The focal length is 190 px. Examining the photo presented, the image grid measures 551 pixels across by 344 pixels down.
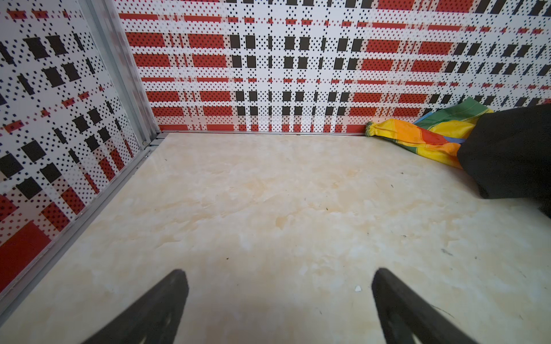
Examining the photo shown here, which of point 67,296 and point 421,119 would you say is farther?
point 421,119

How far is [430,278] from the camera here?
210 millimetres

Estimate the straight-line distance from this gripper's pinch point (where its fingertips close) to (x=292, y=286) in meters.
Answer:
0.124

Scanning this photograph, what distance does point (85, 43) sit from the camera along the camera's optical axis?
1.072 ft

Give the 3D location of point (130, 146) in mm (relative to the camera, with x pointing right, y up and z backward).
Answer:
(-339, 51, -440)

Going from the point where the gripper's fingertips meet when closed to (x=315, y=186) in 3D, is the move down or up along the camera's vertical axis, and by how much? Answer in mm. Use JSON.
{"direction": "up", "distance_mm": 26}

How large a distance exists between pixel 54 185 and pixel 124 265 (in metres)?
0.198

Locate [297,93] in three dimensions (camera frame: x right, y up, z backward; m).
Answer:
(0.044, 0.169, -0.458)

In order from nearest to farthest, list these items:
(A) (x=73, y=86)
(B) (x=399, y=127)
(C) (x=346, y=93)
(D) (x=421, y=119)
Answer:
(A) (x=73, y=86) < (B) (x=399, y=127) < (C) (x=346, y=93) < (D) (x=421, y=119)

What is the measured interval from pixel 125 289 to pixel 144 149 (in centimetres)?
31.4

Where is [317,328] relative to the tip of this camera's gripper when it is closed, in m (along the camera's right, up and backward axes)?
(0.035, -0.082, -0.079)

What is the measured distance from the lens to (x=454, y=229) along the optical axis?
0.260 m

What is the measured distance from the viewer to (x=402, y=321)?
0.071 m

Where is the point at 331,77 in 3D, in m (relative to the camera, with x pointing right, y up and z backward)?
(0.118, 0.196, -0.439)

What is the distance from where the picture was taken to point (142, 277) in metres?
0.205

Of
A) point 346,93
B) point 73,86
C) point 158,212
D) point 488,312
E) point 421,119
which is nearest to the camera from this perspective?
point 488,312

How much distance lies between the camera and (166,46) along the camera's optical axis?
0.385 meters

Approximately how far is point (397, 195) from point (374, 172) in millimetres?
57

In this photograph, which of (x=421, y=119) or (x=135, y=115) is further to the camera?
(x=421, y=119)

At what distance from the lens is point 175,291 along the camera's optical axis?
0.092 meters

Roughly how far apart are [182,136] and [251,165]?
0.620 ft

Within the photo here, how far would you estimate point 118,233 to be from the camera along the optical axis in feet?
0.800

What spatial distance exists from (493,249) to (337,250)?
0.645ft

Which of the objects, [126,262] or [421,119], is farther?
[421,119]

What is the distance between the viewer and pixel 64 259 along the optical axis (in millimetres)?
217

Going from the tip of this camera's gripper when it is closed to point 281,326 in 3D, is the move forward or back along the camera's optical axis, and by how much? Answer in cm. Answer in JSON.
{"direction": "forward", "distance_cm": 8.0}

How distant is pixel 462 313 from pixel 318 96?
16.28 inches
